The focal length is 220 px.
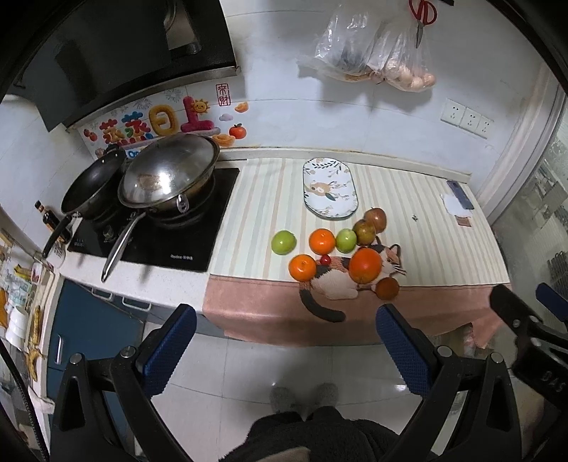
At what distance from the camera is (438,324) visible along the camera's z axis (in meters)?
0.477

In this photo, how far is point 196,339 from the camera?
1.108m

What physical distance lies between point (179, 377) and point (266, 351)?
55.1cm

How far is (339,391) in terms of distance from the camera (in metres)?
0.934

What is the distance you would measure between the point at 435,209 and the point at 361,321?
0.480 metres

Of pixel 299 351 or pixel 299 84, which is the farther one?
pixel 299 351

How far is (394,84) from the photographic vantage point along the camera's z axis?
0.421 metres

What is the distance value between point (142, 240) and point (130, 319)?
31.39 inches

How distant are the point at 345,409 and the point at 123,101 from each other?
5.404ft

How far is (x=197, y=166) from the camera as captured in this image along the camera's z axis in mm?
498

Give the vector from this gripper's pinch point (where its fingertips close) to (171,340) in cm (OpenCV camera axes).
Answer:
(-5.1, 1.0, -5.0)

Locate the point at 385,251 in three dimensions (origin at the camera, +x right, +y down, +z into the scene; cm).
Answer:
(26.3, 2.9, 53.0)

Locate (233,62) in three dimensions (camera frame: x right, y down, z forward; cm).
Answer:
(-13.2, -44.9, 40.2)

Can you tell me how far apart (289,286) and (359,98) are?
582 mm

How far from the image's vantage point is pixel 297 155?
735mm

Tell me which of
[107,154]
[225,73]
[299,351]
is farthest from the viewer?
[299,351]

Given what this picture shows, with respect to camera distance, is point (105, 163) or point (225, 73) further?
point (105, 163)

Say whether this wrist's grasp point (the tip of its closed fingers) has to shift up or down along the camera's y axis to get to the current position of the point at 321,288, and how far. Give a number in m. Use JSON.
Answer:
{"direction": "down", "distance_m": 0.073}

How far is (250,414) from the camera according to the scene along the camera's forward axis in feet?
2.865

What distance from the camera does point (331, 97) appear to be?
547mm

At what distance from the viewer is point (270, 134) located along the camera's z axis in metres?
0.682

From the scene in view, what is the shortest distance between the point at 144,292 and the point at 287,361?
853mm

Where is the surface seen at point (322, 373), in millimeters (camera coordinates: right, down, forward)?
(199, 709, 997)

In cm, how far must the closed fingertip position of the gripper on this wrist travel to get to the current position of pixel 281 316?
34.3

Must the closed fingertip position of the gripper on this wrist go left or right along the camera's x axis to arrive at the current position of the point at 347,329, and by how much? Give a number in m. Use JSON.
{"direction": "right", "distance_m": 0.145}

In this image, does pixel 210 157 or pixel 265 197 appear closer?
pixel 210 157

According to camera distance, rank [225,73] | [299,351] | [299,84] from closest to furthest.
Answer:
[225,73] → [299,84] → [299,351]
